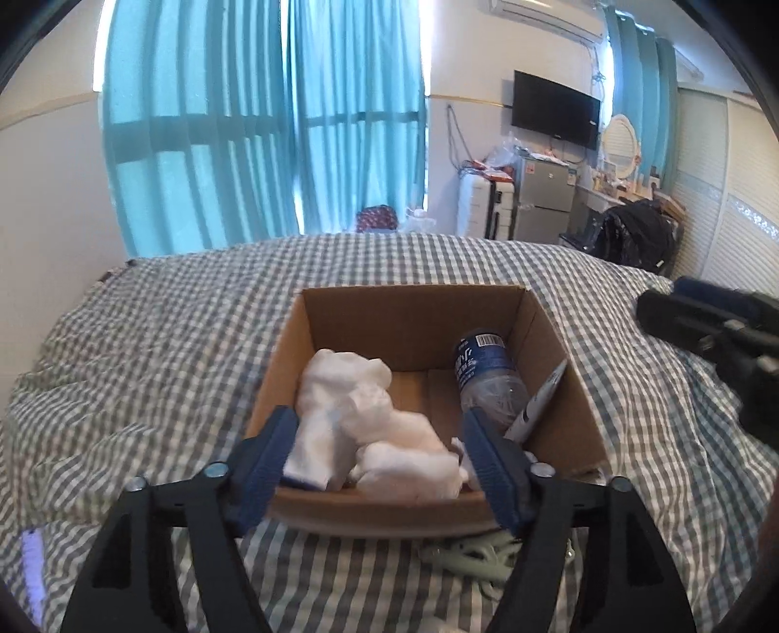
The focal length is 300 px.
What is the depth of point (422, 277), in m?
0.44
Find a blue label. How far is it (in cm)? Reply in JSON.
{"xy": [480, 352], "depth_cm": 26.7}
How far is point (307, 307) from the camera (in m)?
0.27
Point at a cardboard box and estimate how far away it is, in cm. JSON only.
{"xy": [412, 328], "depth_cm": 28.9}
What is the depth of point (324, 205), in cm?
209.4
